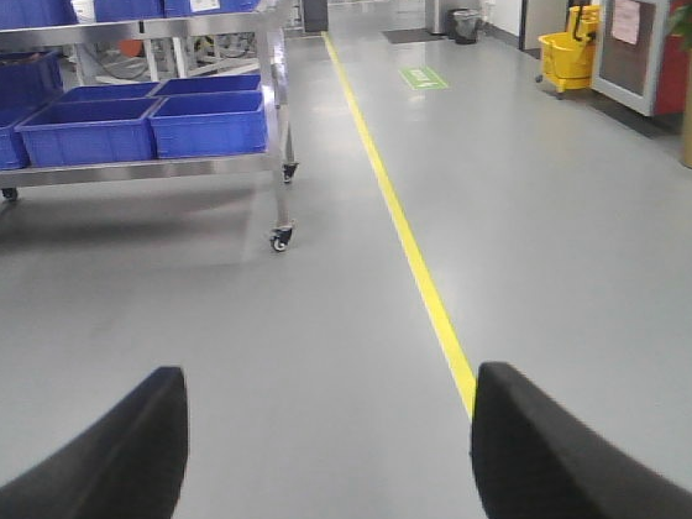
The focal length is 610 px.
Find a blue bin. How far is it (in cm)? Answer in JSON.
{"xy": [204, 124], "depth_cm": 219.8}
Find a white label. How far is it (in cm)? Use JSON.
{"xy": [198, 0], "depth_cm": 199.3}
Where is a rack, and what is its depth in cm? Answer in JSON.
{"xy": [267, 20], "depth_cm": 199.2}
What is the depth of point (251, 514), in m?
1.314
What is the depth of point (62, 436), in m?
1.548
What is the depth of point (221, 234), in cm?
252.8
